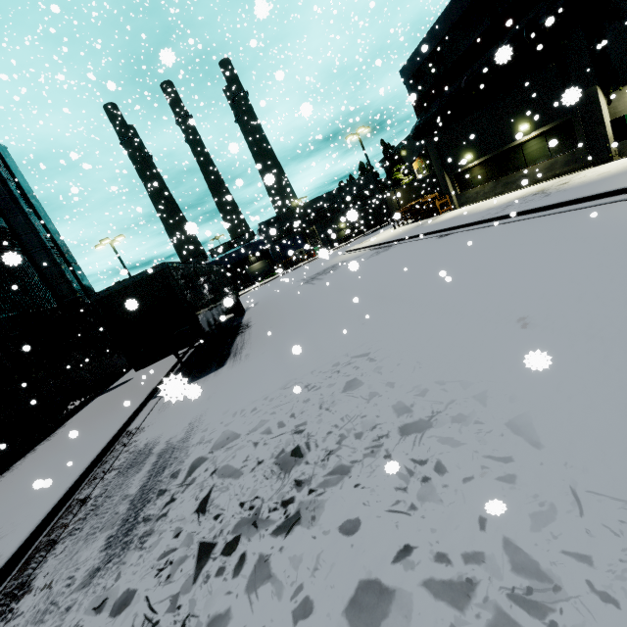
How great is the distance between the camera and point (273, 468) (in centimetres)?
427

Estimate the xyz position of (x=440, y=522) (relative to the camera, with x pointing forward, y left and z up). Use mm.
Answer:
(2611, -1057, -1742)

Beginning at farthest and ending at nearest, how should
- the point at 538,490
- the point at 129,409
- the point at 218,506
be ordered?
the point at 129,409 → the point at 218,506 → the point at 538,490

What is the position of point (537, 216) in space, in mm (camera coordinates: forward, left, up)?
(11055, -7894, 3437)

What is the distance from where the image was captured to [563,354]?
3865 mm

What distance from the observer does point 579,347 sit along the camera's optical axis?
3836mm

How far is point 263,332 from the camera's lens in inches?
537

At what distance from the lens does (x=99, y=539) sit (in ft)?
15.0

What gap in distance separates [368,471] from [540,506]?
159 cm

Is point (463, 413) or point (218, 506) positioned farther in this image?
point (218, 506)

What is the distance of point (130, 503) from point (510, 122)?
23337 mm

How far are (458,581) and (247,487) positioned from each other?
9.09 ft

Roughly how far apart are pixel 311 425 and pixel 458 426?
2.20m

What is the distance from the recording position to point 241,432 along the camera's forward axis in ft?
18.7

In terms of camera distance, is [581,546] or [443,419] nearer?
[581,546]

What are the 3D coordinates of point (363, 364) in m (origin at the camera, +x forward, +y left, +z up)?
(6.11, -0.98, -1.00)

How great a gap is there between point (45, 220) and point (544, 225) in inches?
987

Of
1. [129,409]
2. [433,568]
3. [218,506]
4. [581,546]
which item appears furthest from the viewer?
[129,409]

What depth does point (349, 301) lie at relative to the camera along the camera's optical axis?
11.9 m

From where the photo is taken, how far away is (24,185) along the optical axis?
18484 millimetres

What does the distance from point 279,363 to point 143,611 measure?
5706 mm

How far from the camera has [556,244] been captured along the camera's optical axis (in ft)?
25.0

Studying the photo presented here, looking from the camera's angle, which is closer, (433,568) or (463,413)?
(433,568)
